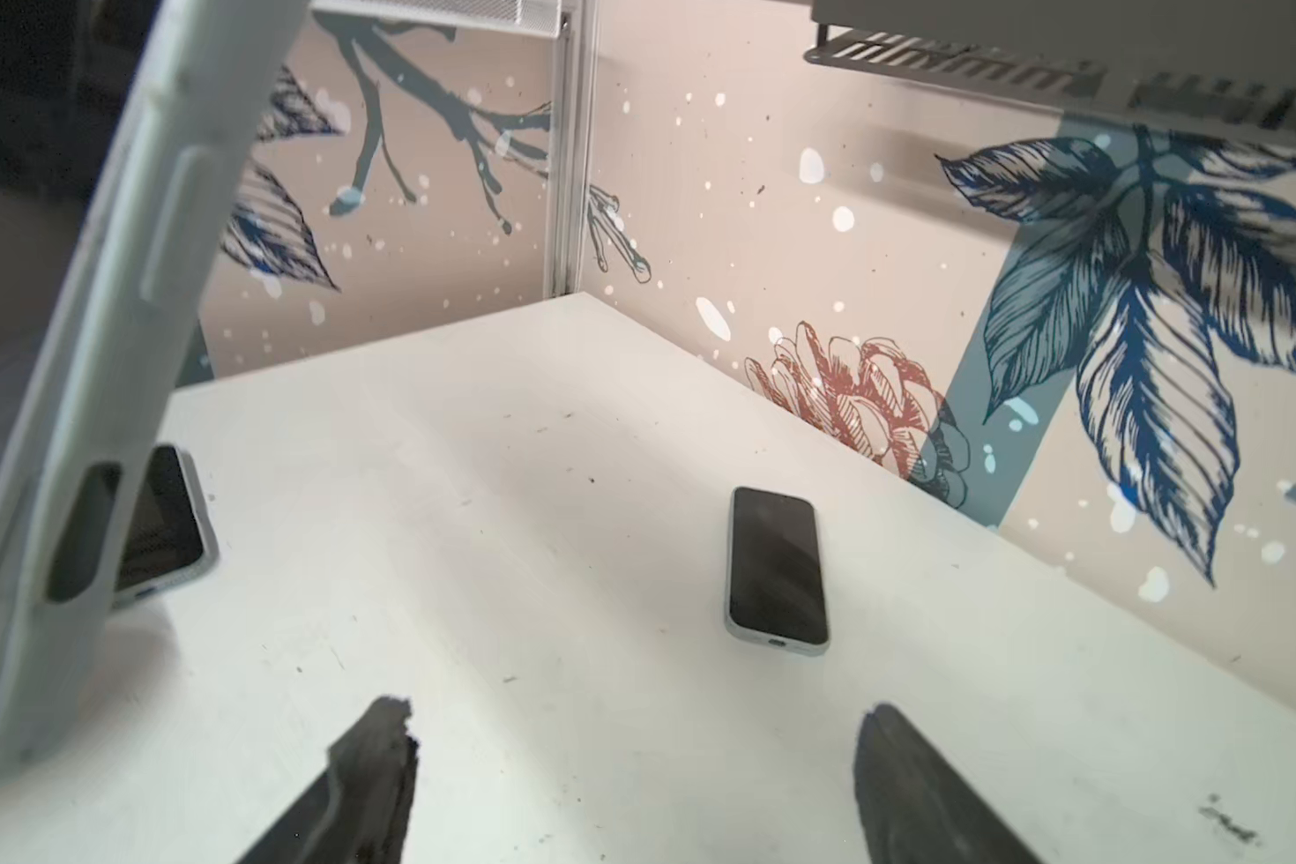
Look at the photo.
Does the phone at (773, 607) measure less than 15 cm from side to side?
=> Yep
